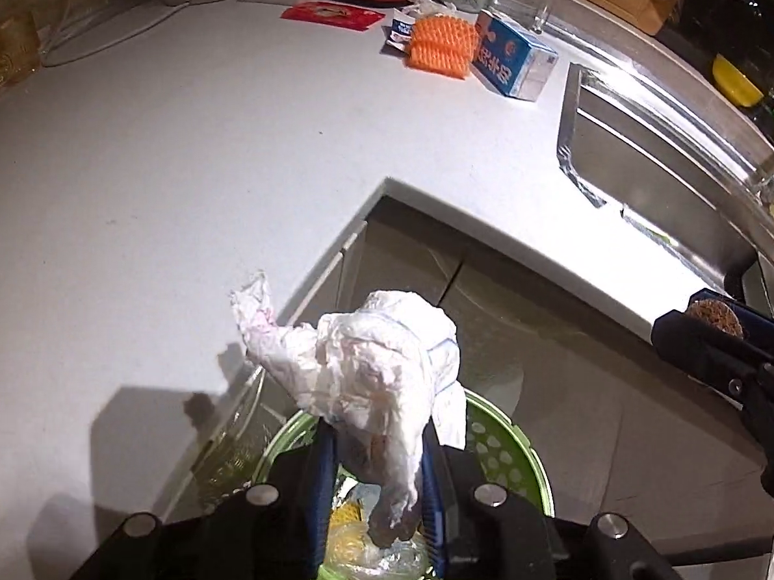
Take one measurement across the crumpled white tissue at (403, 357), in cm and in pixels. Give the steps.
Real size ≈ 4.8 cm
Opposite edges: (317, 416), (454, 323)
Apparent size = √((454 − 317)² + (416 − 323)²) = 166 px
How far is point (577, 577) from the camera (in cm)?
6.1
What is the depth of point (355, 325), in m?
0.101
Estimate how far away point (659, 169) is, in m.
0.519
